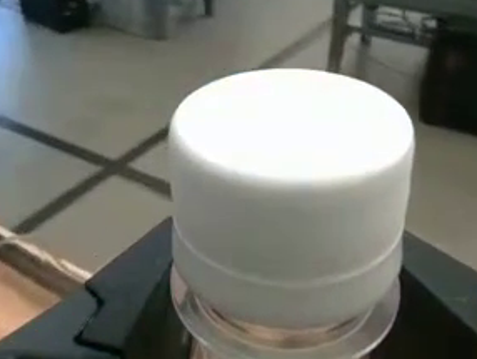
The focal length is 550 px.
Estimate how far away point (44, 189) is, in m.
2.139
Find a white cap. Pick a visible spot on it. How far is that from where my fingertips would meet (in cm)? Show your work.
Where the fingertips would meet: pixel (282, 243), depth: about 10.9 cm
White cap: pixel (289, 137), depth: about 5.7 cm
Forward = object depth - fingertip depth = 5.7 - 10.9 = -5.2 cm
Right of the fingertips: about -0.4 cm
Down from the fingertips: about -2.0 cm
Straight-line distance = sqrt(forward^2 + right^2 + down^2) = sqrt((-5.2)^2 + (-0.4)^2 + (-2.0)^2) = 5.6 cm
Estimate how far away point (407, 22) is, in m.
3.047
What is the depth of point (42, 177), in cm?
220.5
